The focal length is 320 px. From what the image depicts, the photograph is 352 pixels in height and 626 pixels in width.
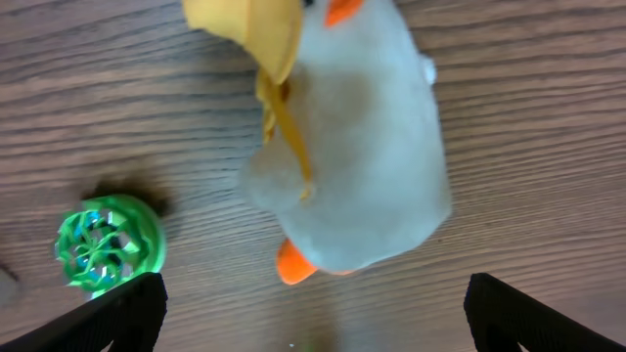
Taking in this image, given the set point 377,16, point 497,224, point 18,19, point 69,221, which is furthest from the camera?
point 497,224

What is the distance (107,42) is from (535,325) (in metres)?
0.170

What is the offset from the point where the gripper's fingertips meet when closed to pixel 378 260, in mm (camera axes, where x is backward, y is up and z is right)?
(-19, 4, 25)

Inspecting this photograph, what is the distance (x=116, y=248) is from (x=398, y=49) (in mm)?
156

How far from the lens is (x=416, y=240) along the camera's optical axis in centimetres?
10.9

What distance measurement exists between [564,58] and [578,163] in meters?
0.074

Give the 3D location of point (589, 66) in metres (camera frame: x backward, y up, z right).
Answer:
(-0.153, 0.053, 0.136)

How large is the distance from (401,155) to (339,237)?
0.033 meters

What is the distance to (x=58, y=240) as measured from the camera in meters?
0.158

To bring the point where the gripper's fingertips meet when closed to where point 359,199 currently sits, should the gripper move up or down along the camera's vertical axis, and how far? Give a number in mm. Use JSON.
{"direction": "up", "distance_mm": 27}

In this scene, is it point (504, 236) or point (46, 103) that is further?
point (504, 236)

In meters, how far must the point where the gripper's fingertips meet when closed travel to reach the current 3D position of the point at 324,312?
0.182

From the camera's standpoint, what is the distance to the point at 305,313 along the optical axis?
25.8cm

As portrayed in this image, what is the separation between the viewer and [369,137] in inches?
3.93

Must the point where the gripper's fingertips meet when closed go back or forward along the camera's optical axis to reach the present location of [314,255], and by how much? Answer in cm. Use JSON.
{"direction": "forward", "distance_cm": 1.8}

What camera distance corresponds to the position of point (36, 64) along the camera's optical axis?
13.3cm

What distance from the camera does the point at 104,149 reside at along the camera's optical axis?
159 mm

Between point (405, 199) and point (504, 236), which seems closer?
point (405, 199)

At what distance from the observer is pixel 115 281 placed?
6.10 inches

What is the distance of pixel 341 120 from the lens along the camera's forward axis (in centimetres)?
10.0

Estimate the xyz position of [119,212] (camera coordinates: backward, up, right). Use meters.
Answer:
(-0.156, -0.019, -0.094)

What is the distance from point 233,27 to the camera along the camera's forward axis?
0.287 feet

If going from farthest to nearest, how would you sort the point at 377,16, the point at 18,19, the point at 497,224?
1. the point at 497,224
2. the point at 18,19
3. the point at 377,16

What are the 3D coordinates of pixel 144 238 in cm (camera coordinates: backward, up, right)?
(-15.7, -3.1, -8.2)

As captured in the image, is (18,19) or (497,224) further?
(497,224)

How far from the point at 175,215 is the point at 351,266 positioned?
120mm

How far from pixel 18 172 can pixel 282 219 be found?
5.96 inches
